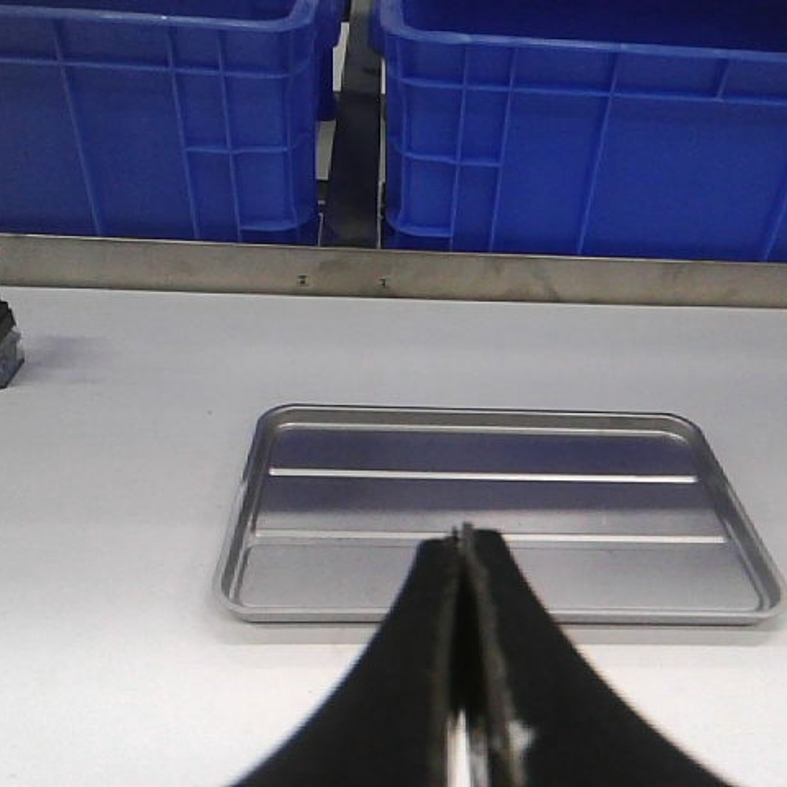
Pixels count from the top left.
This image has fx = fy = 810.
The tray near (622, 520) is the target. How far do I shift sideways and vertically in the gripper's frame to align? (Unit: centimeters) Right: 7.8 cm, down: 12.9 cm
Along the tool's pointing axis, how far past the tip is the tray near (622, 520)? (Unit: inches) Roughly 9.4 in
